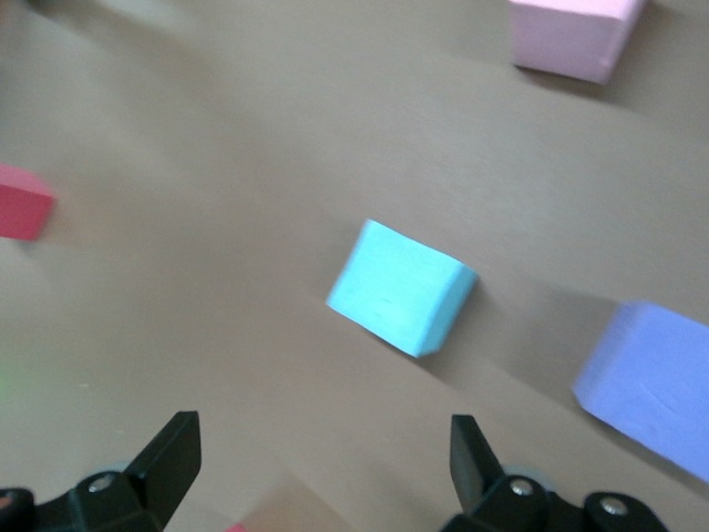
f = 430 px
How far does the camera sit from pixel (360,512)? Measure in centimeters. About 30.1 cm.
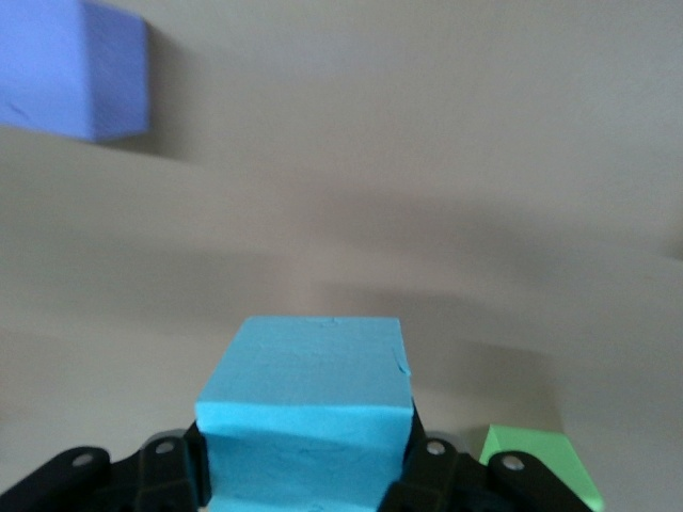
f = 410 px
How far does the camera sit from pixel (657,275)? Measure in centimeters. About 27.0 cm.
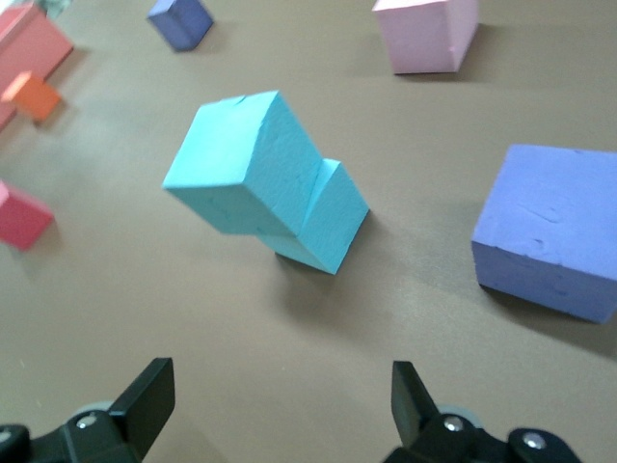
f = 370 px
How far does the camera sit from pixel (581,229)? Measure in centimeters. About 15.7 cm.
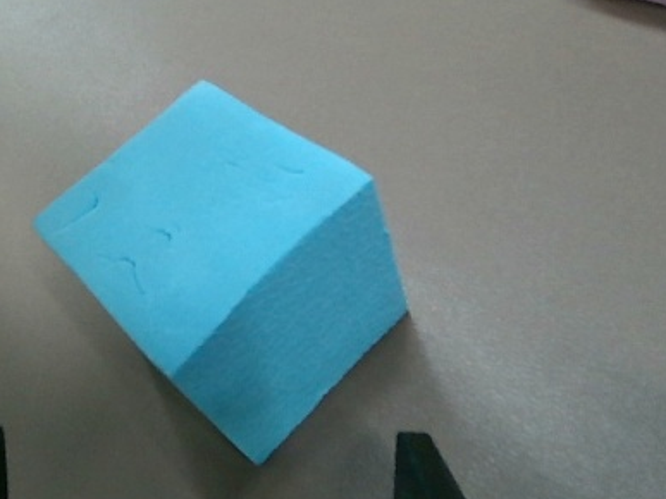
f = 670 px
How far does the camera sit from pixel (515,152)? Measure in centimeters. About 21.8 cm.
